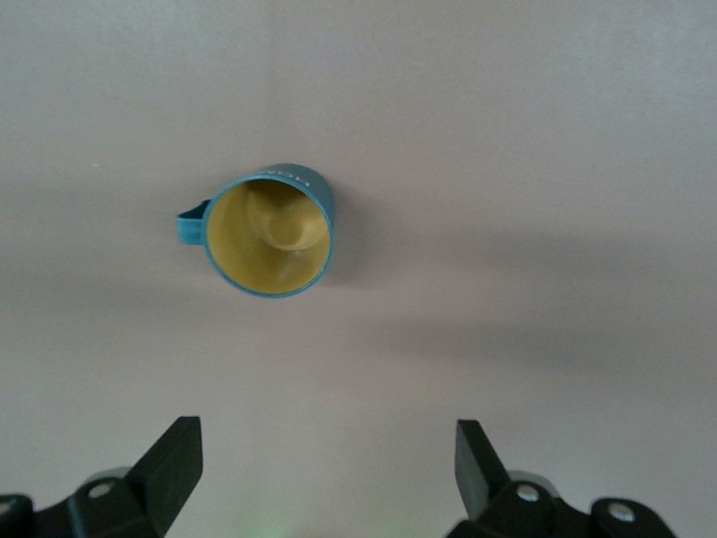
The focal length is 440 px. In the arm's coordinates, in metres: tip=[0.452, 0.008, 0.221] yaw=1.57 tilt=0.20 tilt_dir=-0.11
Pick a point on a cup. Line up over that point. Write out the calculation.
Cup: at (270, 235)
Spot straight below the gripper: (351, 256)
Offset right in the image ≈ -0.067 m
Offset up in the image ≈ 0.023 m
Image right, in the arm's axes = (cos(yaw), sin(yaw)) = (cos(1.57), sin(1.57)) = (0.001, 1.000)
Image up, in the arm's axes = (-sin(yaw), cos(yaw)) = (-1.000, 0.001)
Move = offset right × image right + offset up × image up = -0.067 × (0.001, 1.000) + 0.023 × (-1.000, 0.001) = (-0.023, -0.067) m
Target = tip + move = (0.452, 0.008) + (-0.023, -0.067) = (0.429, -0.059) m
Length of the move = √((-0.023)² + (-0.067)²) = 0.071 m
Already lined up (within 0.02 m)? 0.071 ≥ 0.02, so no
